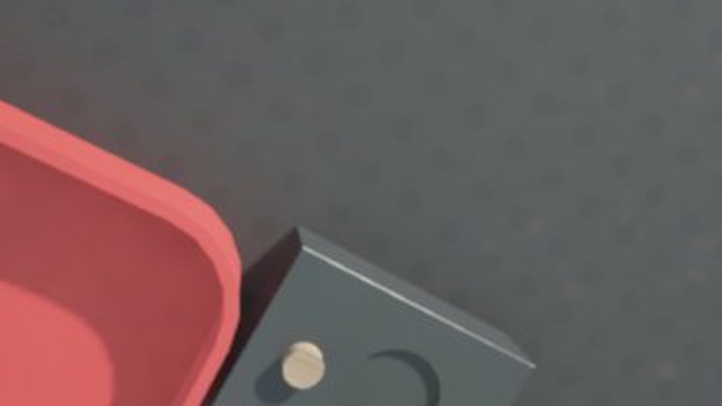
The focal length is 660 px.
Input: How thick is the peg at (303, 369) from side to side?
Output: 0.6 in
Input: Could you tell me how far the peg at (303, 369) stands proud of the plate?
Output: 0.3 in
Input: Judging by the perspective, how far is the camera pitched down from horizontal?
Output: 74 deg
